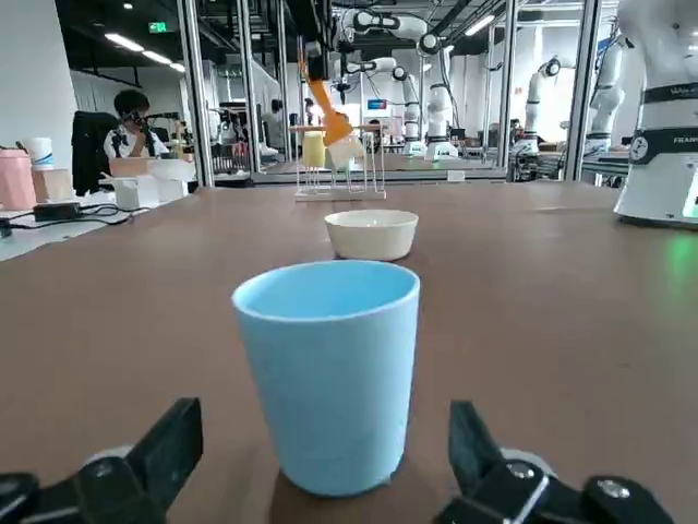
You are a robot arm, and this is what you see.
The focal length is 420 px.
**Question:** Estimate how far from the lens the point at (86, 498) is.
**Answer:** 3.5 inches.

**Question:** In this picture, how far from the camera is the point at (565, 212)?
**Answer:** 31.4 inches.

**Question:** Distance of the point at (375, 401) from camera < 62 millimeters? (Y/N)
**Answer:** N.

